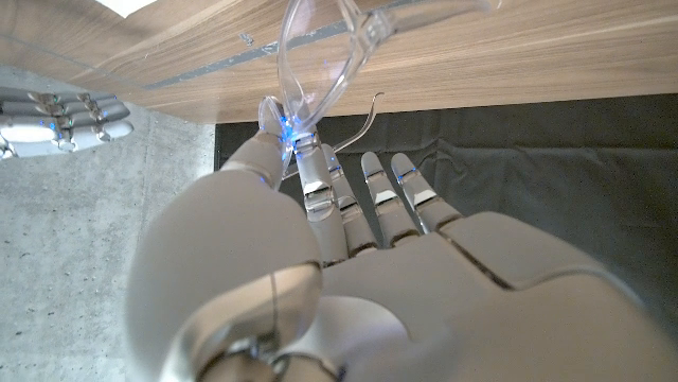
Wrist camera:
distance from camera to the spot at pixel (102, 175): 67 cm
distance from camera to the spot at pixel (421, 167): 47 cm
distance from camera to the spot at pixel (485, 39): 26 cm
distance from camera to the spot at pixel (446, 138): 45 cm
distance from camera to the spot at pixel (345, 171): 57 cm
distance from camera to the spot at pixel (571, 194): 35 cm
